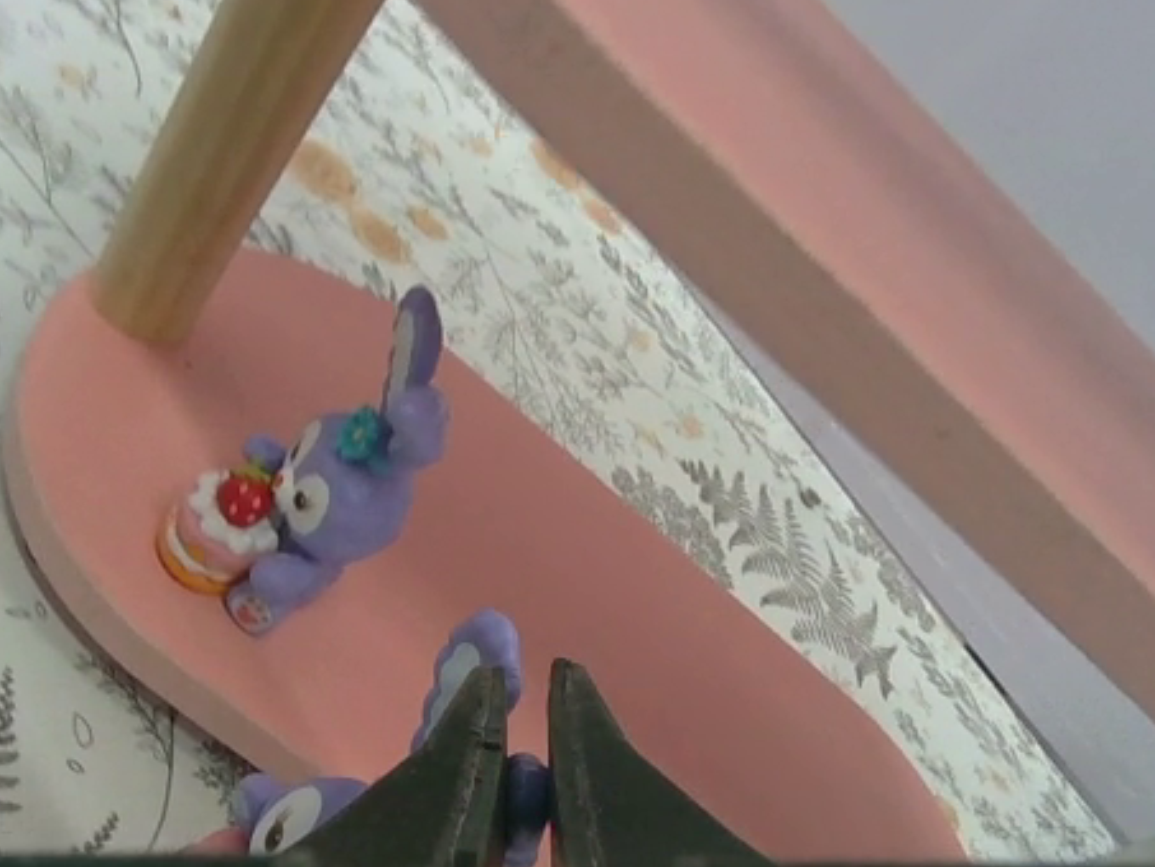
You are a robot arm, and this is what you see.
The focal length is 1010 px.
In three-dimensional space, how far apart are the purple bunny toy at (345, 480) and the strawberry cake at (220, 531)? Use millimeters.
34 mm
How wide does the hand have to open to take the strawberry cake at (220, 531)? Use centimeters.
2.1 cm
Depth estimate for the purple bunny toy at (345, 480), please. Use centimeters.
22.4 cm
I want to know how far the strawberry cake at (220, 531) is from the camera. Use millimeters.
233 mm
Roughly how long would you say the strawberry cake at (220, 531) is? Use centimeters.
3.3 cm
